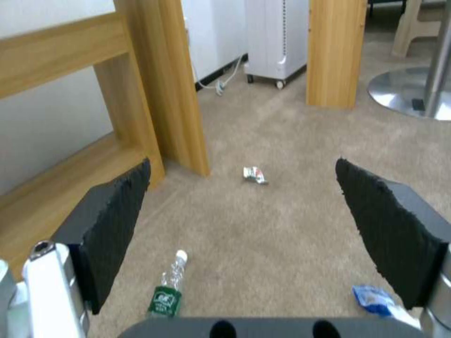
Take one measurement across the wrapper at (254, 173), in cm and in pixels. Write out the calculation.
Real span ≈ 7.8 cm
Edges: (243, 170), (264, 177)
Apparent span = sqrt((264 - 243)^2 + (177 - 170)^2) = 22 px
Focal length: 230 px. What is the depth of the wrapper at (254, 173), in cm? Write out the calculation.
Depth = focal length * real span / apparent span = 230 * 7.8 / 22 = 81.5 cm
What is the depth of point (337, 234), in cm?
59.7
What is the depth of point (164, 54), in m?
0.745
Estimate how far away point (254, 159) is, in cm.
90.6
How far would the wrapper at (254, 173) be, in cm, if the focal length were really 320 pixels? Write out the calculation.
Depth = focal length * real span / apparent span = 320 * 7.8 / 22 = 113.5 cm
